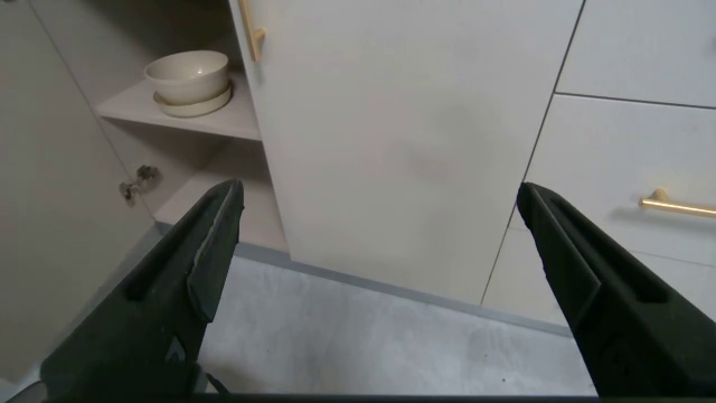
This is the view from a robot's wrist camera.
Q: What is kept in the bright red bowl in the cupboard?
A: The bowl is off-white, not red.
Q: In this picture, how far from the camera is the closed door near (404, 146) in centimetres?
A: 52.5 centimetres
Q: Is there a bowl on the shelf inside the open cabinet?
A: Yes, a bowl is sitting on the shelf.
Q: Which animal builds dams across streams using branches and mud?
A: Beavers build dams from branches and mud.
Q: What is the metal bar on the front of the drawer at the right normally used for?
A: Pulling the drawer open
